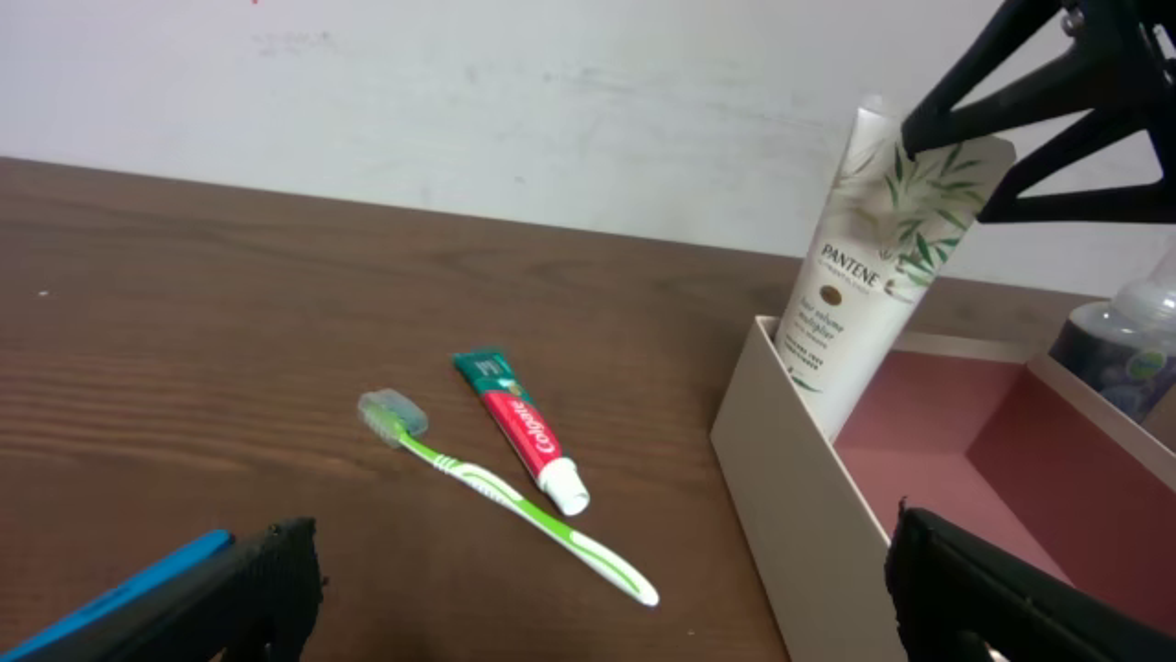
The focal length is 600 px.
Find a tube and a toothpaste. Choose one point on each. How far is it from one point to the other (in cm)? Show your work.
Tube: pixel (904, 203), depth ≈ 24.2 cm
Toothpaste: pixel (484, 366), depth ≈ 37.6 cm
Gap in the image plane ≈ 20.9 cm
Depth gap = 37.6 - 24.2 = 13.4 cm
Total distance = √(gap in the image plane² + depth gap²) = √(20.9² + 13.4²) = 24.8 cm
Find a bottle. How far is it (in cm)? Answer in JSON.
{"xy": [1116, 339], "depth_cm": 39.1}
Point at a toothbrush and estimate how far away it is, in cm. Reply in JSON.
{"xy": [394, 416], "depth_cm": 32.5}
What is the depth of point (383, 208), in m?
0.577
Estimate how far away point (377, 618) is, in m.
0.244
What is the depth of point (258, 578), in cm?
7.8
